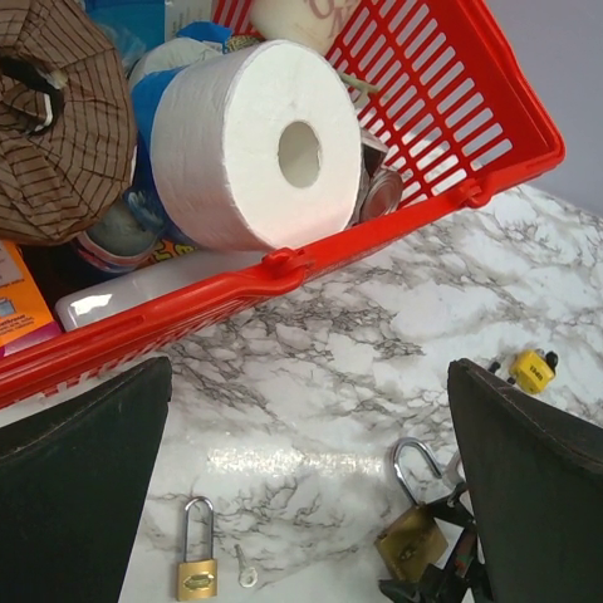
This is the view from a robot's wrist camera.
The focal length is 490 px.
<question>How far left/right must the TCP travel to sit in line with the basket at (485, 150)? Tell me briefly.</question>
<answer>From here, 0.145 metres right.</answer>
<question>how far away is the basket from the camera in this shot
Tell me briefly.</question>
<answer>Roughly 0.431 metres from the viewpoint.</answer>
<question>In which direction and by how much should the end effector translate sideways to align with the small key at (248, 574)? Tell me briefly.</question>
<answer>Just about 0.060 metres left.</answer>
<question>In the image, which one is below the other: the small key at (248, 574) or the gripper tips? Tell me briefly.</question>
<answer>In the image, the small key at (248, 574) is below the gripper tips.</answer>
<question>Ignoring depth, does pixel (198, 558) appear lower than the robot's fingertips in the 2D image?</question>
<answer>Yes.</answer>
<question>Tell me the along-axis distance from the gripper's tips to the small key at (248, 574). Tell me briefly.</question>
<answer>0.008 metres from the fingertips.</answer>
